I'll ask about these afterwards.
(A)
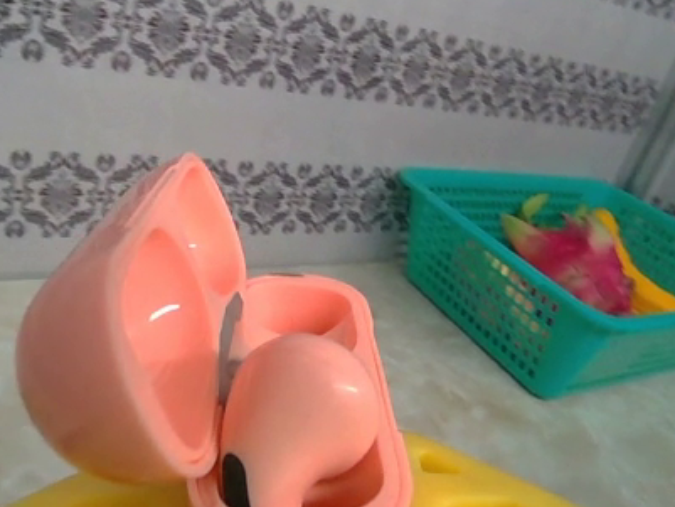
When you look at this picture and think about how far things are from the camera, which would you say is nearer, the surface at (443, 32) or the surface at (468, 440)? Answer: The surface at (468, 440)
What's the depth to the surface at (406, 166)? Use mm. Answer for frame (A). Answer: 655 mm
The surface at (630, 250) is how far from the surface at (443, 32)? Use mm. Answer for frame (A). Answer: 375 mm
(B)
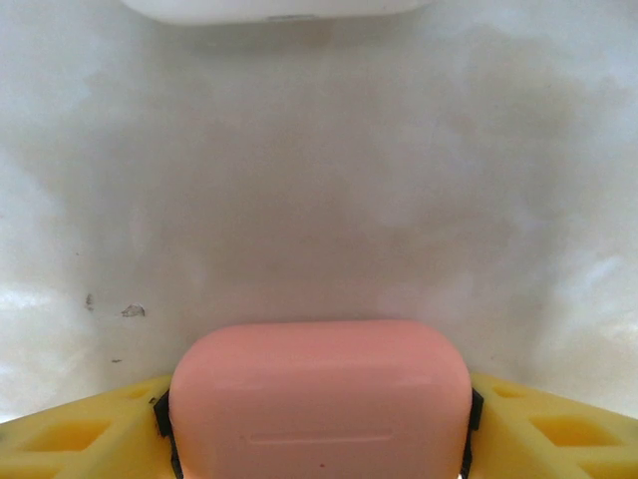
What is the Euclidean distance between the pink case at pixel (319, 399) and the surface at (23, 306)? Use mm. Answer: 68 mm
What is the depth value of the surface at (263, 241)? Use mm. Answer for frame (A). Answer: 605 mm
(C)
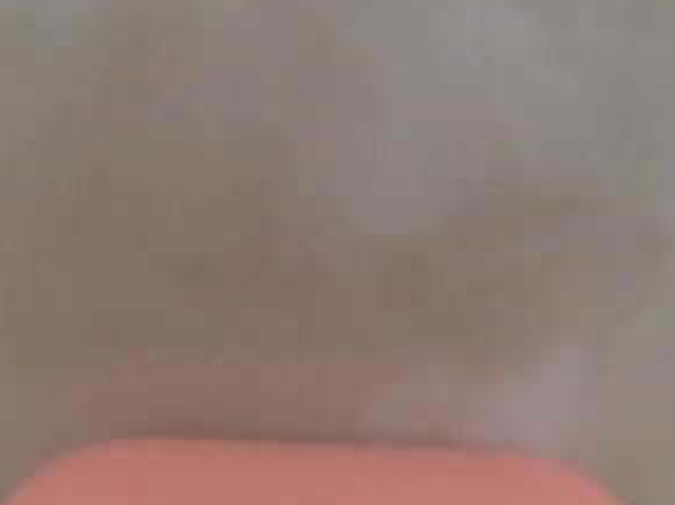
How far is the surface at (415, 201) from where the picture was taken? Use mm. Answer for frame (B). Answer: 79 mm
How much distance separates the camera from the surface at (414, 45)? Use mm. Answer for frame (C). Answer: 77 mm
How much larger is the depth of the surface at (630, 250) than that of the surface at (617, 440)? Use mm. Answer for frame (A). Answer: 258 mm
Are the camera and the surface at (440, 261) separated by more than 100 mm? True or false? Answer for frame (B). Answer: False
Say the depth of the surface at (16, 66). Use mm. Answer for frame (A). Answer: 413 mm
